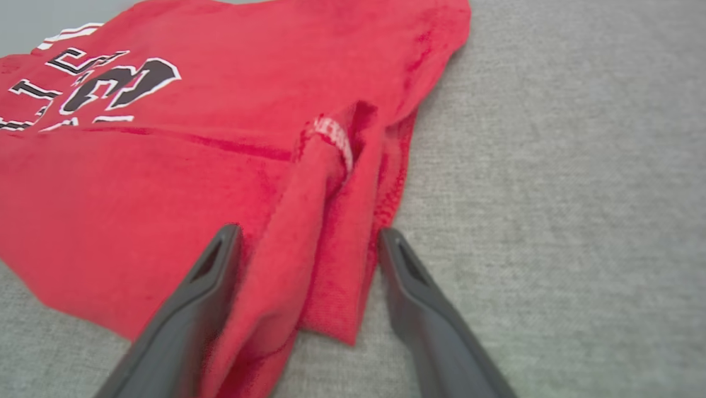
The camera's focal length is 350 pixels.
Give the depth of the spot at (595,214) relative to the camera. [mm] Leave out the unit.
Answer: 104
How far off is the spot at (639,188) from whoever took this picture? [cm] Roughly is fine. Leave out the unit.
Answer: 11
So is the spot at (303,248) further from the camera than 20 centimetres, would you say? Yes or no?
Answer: No
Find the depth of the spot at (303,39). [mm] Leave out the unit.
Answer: 195
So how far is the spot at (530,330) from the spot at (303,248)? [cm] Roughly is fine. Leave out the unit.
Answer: 6
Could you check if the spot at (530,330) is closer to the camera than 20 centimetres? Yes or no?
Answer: Yes
